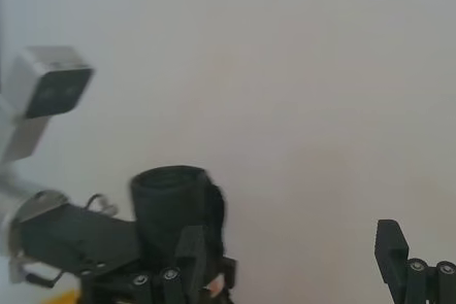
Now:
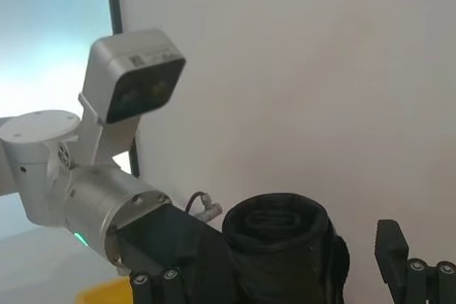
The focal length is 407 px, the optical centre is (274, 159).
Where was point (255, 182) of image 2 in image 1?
hidden
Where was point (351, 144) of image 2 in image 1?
[233, 174]
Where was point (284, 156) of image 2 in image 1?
hidden
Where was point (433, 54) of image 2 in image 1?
[294, 100]
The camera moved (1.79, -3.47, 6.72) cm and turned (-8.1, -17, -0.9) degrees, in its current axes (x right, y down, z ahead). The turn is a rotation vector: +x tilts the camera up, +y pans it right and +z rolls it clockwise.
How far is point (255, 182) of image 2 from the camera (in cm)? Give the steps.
Match in image 1: hidden, so can't triangulate
Estimated depth: about 56.6 cm
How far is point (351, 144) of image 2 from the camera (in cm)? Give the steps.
Match in image 1: (233, 174)
Lens distortion: small
With the camera's turn undone = (233, 174) rotated by (8.1, 17, 0.9) degrees = (355, 116)
Parallax in y = 116 - 144 = -28 px
Pixels from centre = 116 - 159 = -43 px
Depth = (focal length * move down - pixels from centre * move ahead) / parallax = (407 * (-3.47) - (-43) * 6.72) / (-28) = (-1412.29 - (-288.96)) / (-28) = -1123.33 / (-28) = 40.1 cm
